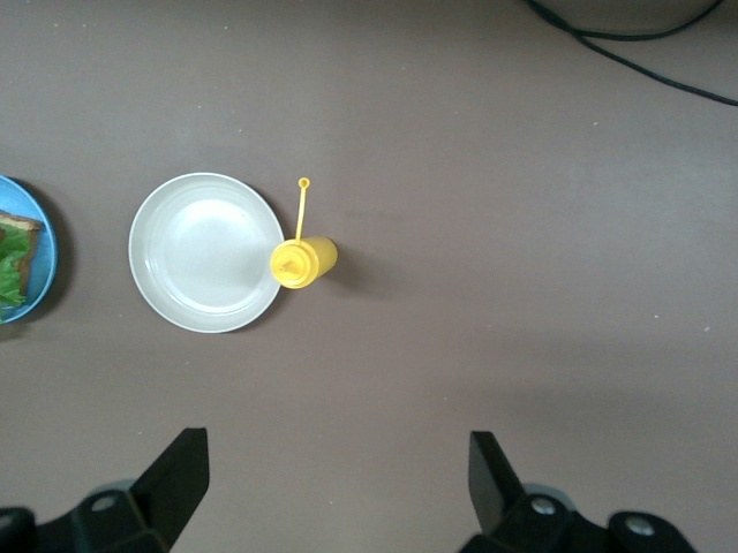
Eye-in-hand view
- To center the gripper on the yellow squeeze bottle at <301, 262>, go left or right?
- For the yellow squeeze bottle at <301, 262>, it's left.
- How far in the gripper's pointing direction does the yellow squeeze bottle at <301, 262> lie beyond the fingertips?
- Approx. 0.267 meters.
- Check the wrist cam and decide if the hand goes up or down to aim at the yellow squeeze bottle at <301, 262>.
- Move the hand up.
